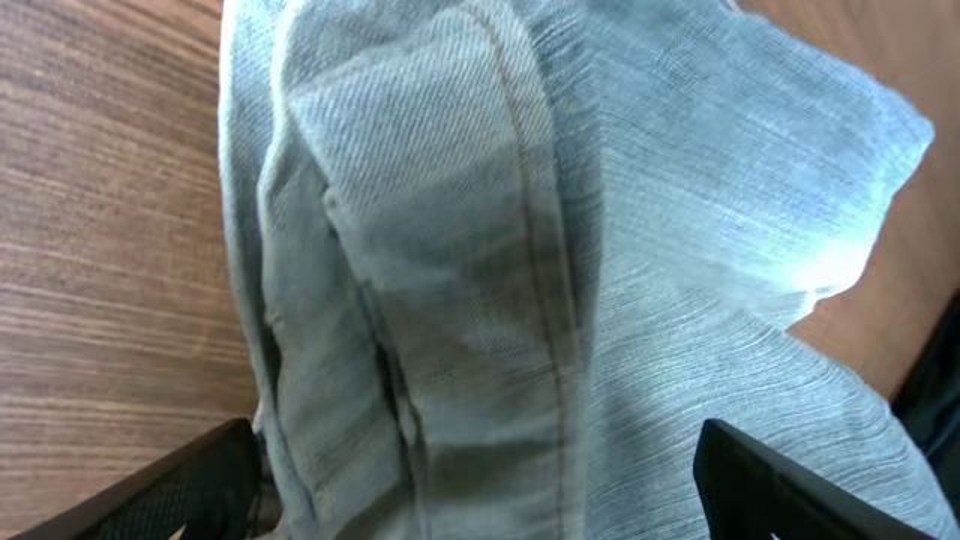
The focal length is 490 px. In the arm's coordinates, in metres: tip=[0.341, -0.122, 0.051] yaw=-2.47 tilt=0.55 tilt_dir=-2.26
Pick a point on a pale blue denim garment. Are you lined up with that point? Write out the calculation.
Pale blue denim garment: at (384, 339)
Going straight down, the gripper lands at: (399, 355)
Error right in the image: about -0.003 m
Error up in the image: about 0.005 m
Image right, in the arm's axes = (cos(yaw), sin(yaw)) = (cos(-2.47), sin(-2.47)) = (-0.783, -0.622)
Image up, in the arm's axes = (-sin(yaw), cos(yaw)) = (0.622, -0.783)
Move = error right * image right + error up * image up = -0.003 * (-0.783, -0.622) + 0.005 * (0.622, -0.783) = (0.005, -0.002) m
New position = tip + move = (0.341, -0.122) + (0.005, -0.002) = (0.346, -0.124) m
Distance to move = sqrt(0.005^2 + (-0.002)^2) = 0.005 m
Lined up (within 0.02 m)? 0.005 < 0.02, so yes
